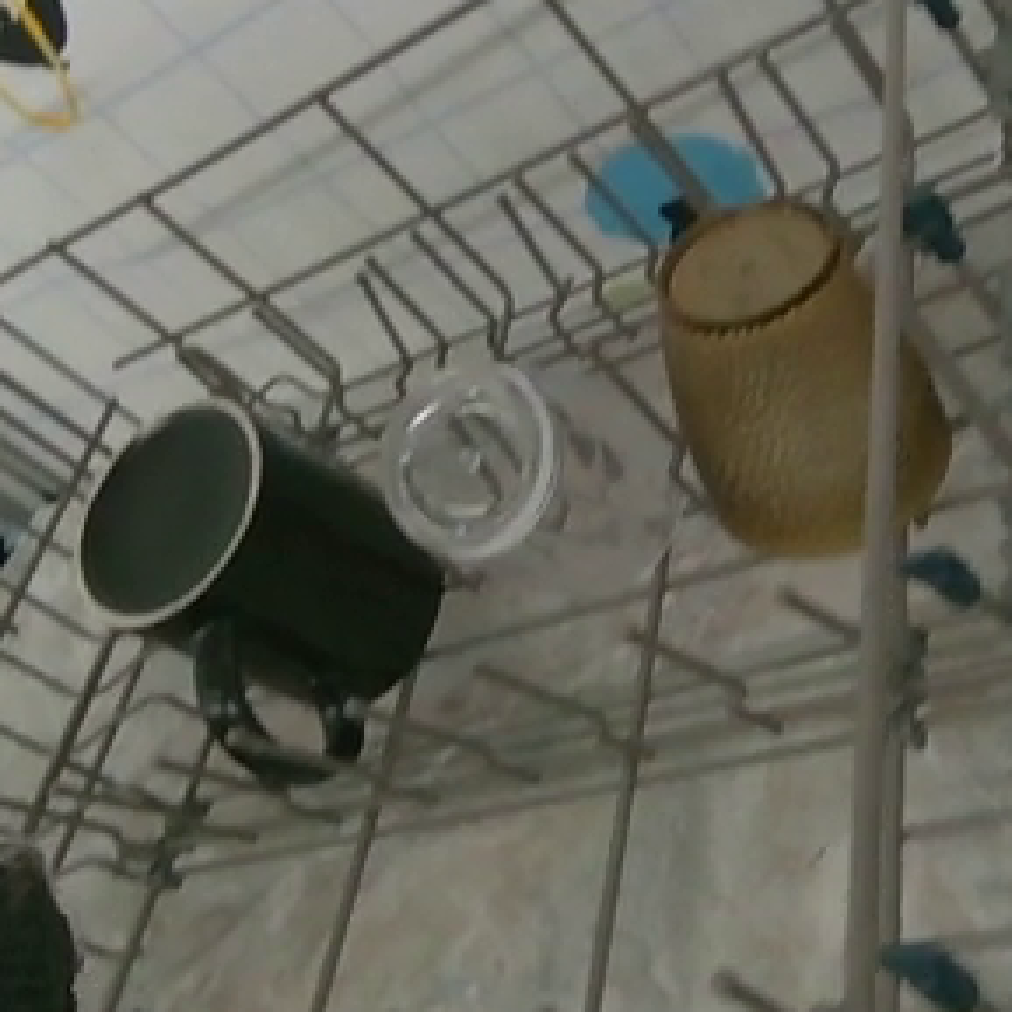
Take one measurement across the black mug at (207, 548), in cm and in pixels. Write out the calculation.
Physical span: about 12.2 cm
Endpoints: (105, 471), (393, 688)
Span in the image = sqrt((393 - 105)^2 + (688 - 471)^2) = 361 px
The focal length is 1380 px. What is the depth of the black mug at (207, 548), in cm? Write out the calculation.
Depth = focal length * physical span / span in the image = 1380 * 12.2 / 361 = 46.6 cm
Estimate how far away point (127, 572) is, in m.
0.436
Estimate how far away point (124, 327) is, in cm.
78.9
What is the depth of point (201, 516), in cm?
43.3
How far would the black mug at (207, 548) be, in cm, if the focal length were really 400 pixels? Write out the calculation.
Depth = focal length * physical span / span in the image = 400 * 12.2 / 361 = 13.5 cm
